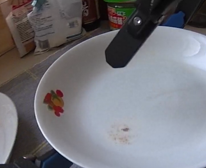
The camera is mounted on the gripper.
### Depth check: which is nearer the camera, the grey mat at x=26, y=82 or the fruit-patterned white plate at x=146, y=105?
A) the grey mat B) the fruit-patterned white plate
B)

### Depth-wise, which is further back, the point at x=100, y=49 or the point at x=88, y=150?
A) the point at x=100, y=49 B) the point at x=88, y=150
A)

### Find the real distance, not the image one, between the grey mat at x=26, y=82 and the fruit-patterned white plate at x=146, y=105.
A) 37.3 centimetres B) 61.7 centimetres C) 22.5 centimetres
C)

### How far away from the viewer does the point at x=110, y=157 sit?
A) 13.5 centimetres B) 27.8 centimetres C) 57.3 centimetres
A)

